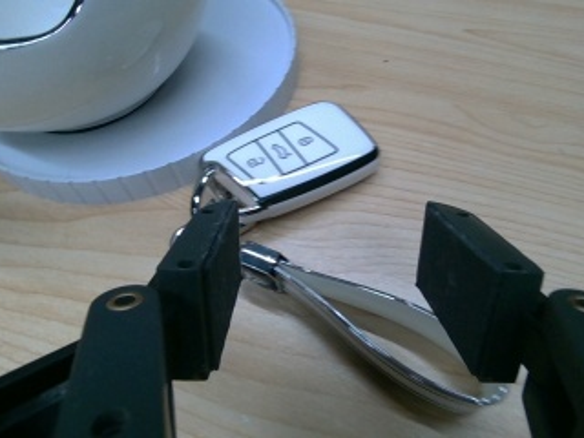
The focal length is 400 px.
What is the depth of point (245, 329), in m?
0.14
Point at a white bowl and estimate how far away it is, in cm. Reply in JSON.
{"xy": [31, 66], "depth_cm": 11.7}
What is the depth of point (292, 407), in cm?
12.1
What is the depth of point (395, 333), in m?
0.13
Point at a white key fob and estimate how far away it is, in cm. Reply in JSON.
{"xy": [303, 156], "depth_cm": 15.3}
